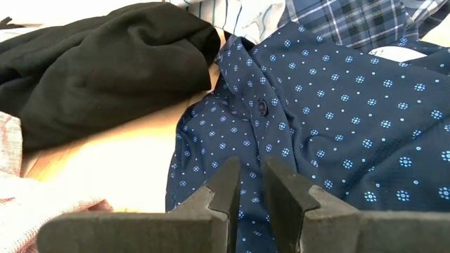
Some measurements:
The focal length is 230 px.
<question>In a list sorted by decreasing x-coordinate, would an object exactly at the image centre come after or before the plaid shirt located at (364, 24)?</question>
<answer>After</answer>
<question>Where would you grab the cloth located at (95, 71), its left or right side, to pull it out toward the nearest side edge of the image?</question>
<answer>Left</answer>
